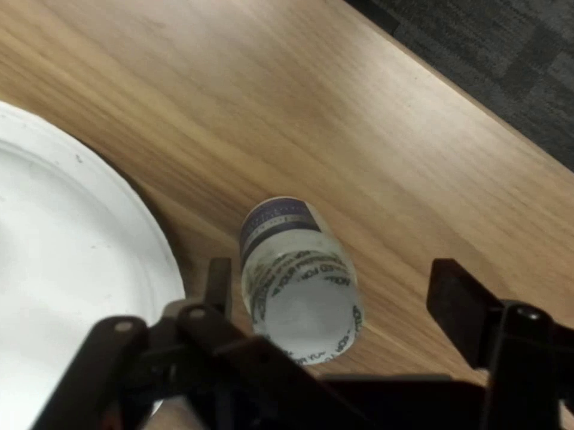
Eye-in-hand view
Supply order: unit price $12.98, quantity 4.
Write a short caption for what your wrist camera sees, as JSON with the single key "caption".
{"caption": "A small bottle on a wood-grain table beside a white plate, with black gripper fingers in the foreground"}
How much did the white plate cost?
Can't tell from the photo.
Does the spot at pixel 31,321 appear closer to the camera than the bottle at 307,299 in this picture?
No
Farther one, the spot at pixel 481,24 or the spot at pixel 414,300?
spot at pixel 481,24
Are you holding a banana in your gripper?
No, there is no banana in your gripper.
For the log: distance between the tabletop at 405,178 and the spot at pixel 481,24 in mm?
1303
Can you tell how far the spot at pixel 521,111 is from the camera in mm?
1411
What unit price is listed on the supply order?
$12.98
